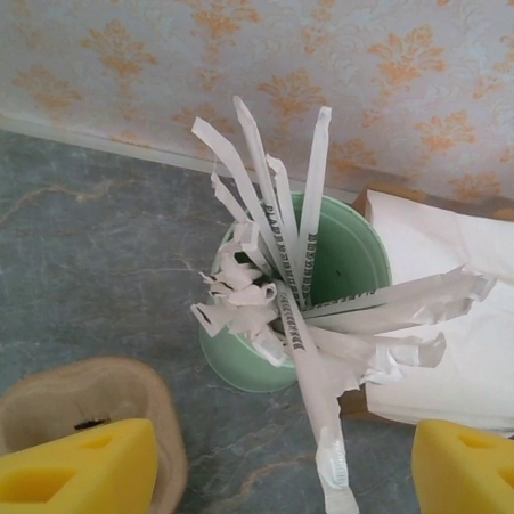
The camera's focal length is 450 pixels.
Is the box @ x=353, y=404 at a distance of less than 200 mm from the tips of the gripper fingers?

nope

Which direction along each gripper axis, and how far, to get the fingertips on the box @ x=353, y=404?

right by 56 mm / down by 179 mm / forward by 211 mm

